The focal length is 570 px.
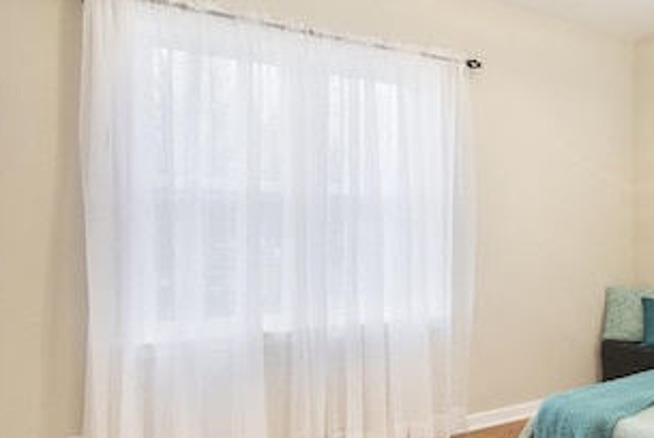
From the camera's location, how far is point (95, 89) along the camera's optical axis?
2707 mm

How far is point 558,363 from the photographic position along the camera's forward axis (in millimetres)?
3693

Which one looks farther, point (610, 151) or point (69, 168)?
point (610, 151)

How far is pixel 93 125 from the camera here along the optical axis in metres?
2.70

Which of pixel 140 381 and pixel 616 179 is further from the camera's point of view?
pixel 616 179

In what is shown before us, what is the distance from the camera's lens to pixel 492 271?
3528 millimetres

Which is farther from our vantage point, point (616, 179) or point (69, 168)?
point (616, 179)

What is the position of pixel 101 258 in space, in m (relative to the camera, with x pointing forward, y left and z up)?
(2.70, 0.89, -0.17)

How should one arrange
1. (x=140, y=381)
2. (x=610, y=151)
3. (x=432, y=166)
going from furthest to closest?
1. (x=610, y=151)
2. (x=432, y=166)
3. (x=140, y=381)

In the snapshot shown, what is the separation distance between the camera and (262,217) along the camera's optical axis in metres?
2.94

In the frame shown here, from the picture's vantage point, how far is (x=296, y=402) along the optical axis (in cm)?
299

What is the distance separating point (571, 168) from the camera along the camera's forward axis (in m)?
3.74

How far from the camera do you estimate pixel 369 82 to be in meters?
3.14

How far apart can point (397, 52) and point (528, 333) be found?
2.00 m

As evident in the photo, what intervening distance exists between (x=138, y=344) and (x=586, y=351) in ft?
9.40

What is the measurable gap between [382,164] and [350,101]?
1.25ft

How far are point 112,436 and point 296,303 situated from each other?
93 cm

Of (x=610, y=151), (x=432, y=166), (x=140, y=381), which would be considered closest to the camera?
(x=140, y=381)

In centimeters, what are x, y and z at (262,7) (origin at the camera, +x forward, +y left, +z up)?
(303, 28, 107)

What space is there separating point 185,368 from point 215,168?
3.02ft

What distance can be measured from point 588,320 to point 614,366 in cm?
37

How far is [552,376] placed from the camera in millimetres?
3672

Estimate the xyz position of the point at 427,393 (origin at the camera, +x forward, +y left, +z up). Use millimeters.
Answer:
(3224, -600, -1010)
